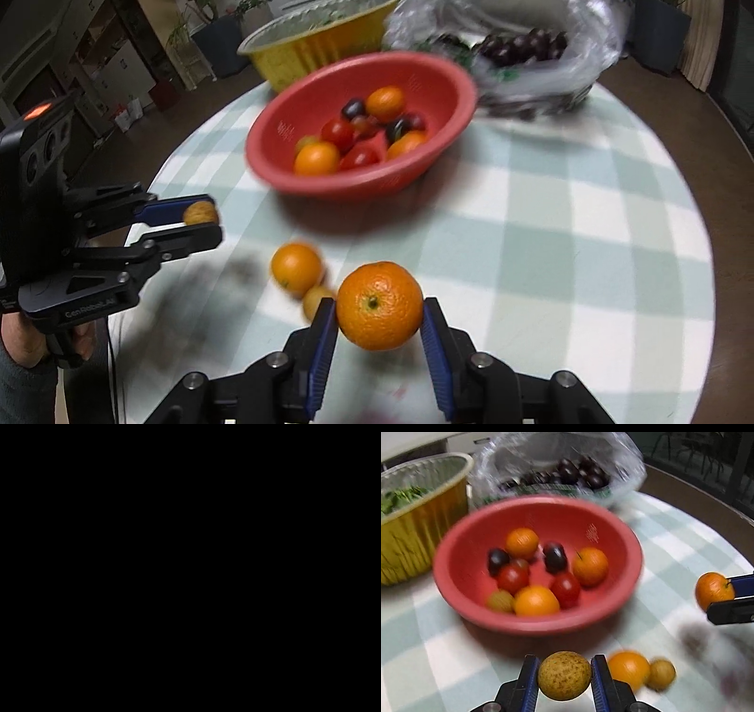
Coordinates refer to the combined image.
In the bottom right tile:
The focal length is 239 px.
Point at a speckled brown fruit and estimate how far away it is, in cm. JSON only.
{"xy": [564, 676], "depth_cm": 10.6}
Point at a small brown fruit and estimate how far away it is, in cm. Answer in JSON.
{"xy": [661, 674], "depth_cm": 17.5}
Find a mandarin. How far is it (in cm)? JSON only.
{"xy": [714, 591], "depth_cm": 15.8}
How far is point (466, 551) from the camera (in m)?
0.239
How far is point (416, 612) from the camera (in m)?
0.229
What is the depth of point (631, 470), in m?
0.297
